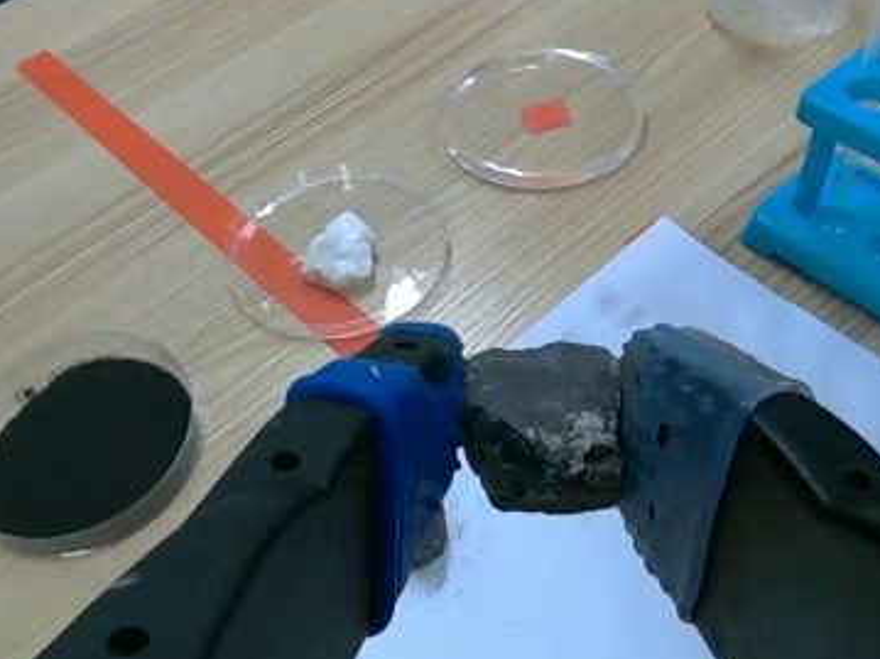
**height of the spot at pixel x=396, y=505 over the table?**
Its height is 0.183 m.

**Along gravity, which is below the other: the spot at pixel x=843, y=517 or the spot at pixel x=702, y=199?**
The spot at pixel x=702, y=199 is lower.

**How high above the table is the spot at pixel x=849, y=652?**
It's 0.195 m up.

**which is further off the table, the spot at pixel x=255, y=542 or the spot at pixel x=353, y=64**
The spot at pixel x=255, y=542 is higher.

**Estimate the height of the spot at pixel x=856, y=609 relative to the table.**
Its height is 0.199 m.

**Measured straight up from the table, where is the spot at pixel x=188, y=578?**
Its height is 0.212 m.

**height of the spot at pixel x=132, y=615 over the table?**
Its height is 0.214 m.

